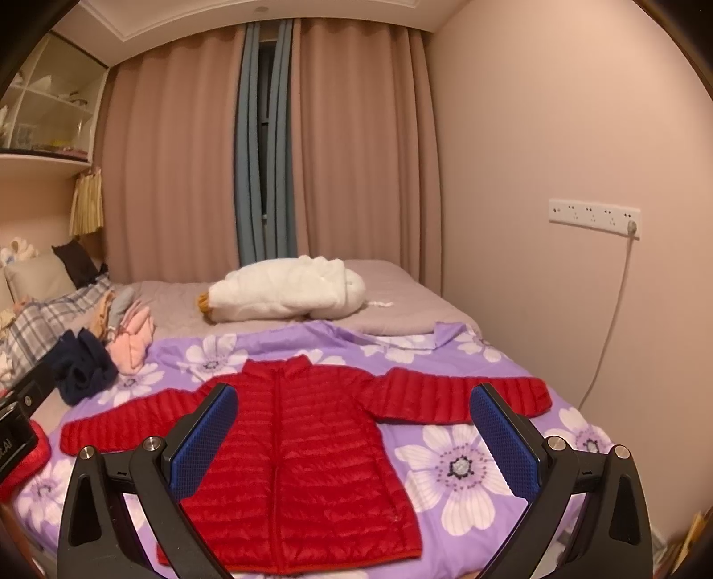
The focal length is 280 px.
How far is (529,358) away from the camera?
3.334 feet

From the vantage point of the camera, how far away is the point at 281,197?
140.3 cm

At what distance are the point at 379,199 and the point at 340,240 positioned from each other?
0.339 m

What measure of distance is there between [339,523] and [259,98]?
186.9 centimetres

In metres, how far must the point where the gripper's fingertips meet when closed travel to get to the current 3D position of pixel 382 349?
0.672

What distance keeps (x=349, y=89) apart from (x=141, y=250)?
1586 millimetres

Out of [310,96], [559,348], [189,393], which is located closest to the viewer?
[189,393]

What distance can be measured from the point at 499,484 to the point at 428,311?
0.680m

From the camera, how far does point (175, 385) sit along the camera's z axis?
0.633 meters

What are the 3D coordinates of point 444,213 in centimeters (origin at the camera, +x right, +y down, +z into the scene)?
(55.1, -58.7, 162.0)

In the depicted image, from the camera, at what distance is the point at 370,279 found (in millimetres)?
1269

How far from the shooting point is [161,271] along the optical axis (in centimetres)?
137.2

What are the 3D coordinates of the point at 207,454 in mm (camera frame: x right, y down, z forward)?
(-54, 53, 78)

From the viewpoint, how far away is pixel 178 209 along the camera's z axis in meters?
1.291

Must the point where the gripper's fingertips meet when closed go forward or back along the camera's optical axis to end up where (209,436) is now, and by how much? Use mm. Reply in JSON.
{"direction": "back", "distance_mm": 47}

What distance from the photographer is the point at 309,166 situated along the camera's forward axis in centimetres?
140.5

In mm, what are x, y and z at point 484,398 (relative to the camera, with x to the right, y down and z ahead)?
(49, 36, 94)

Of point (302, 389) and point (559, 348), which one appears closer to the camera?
point (302, 389)

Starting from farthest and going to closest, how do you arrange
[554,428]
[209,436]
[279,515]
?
[554,428] → [279,515] → [209,436]

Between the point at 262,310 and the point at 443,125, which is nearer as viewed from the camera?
the point at 262,310

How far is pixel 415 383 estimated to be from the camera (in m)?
0.563

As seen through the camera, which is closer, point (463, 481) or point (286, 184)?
point (463, 481)

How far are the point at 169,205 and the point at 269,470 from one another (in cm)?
156.1

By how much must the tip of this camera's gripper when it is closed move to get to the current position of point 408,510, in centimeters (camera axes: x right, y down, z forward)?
(6.9, 23.8, 16.2)

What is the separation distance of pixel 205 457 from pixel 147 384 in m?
0.807

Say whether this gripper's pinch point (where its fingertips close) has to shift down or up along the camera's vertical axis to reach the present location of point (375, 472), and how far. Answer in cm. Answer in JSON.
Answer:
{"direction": "down", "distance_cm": 21.7}

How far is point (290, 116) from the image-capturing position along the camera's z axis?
1.268 meters
